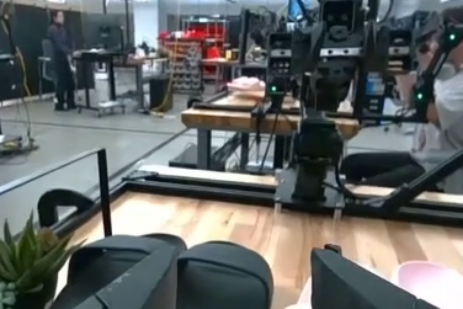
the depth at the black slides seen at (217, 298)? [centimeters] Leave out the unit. 36.6
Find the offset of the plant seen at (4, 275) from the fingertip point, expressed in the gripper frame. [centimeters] 21.2 left / 14.5 down / 23.6 forward
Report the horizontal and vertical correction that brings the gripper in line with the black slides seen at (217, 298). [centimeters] 0.7 left / 15.6 down
